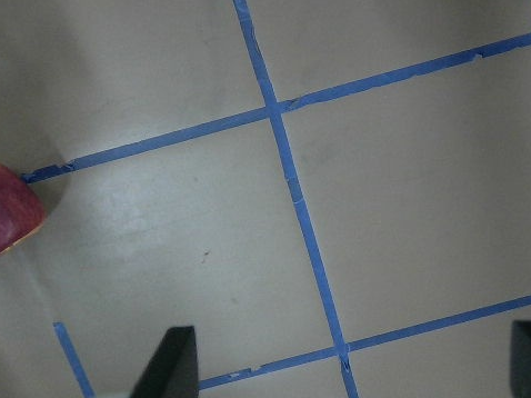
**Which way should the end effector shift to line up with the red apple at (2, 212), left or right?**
The red apple at (2, 212)? left.

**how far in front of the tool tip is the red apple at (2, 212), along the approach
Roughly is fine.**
Roughly 9 inches.

